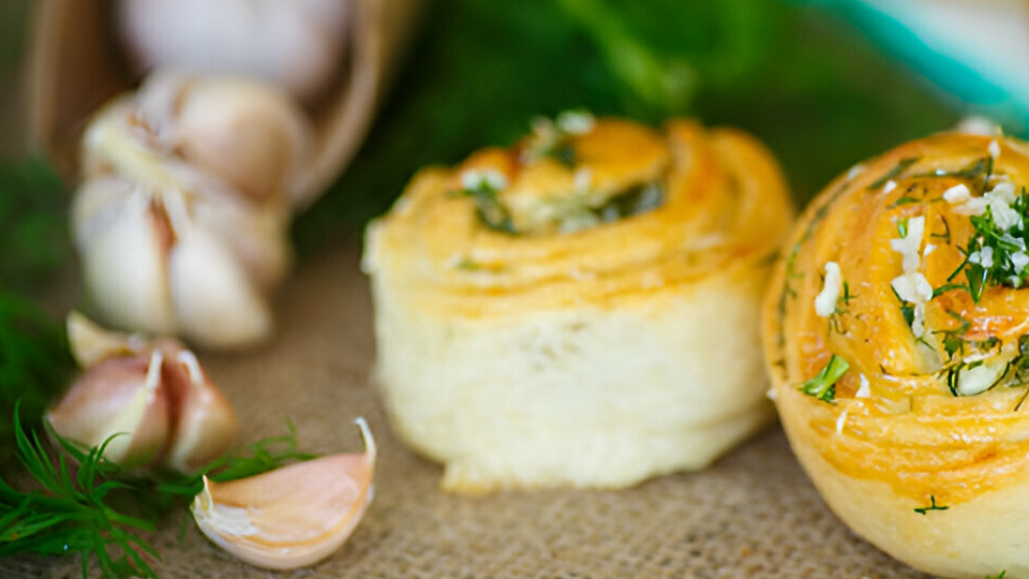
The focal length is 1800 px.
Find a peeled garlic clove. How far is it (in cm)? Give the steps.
Pixel: (291, 509)
Opposite edges: (207, 536), (373, 481)
Size in the image = √((373 − 207)² + (536 − 481)²) = 175 px
Physical size ≈ 2.8 cm
Distance from the camera = focal length × physical size / size in the image = 1800 × 2.8 / 175 = 28.8 cm
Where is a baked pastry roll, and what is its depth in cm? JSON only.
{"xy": [996, 358], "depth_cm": 26.5}
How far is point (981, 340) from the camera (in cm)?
26.4
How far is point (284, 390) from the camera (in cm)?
34.0
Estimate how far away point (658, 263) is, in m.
0.306
